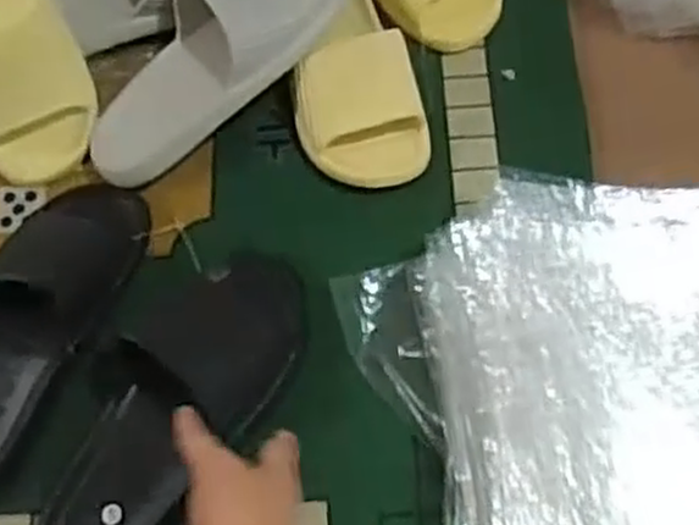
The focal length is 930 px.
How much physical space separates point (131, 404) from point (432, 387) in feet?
0.71

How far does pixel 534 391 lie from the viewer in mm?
644

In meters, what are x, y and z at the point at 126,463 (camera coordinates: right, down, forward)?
(-0.158, 0.142, 0.667)

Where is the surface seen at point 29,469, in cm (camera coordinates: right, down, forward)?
(-23.0, 14.9, 67.9)

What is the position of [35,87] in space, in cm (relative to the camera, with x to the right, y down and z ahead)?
(-25.5, -14.3, 76.1)

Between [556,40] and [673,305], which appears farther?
[556,40]

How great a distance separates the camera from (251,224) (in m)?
0.76

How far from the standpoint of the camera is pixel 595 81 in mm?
782

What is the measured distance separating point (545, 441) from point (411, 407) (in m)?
0.10

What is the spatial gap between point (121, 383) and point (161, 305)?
0.217 feet

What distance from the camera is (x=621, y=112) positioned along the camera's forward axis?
770 mm

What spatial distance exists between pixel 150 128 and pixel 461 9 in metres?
0.28

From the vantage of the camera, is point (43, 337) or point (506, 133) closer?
point (43, 337)

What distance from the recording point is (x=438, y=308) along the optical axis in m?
0.68

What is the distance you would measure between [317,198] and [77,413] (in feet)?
0.82

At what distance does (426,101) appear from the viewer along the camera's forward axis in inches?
30.15

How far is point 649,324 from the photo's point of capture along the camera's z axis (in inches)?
26.76

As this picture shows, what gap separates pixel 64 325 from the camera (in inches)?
27.38

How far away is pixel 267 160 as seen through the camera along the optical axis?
2.544ft

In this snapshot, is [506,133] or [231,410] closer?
[231,410]

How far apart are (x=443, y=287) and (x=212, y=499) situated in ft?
0.82
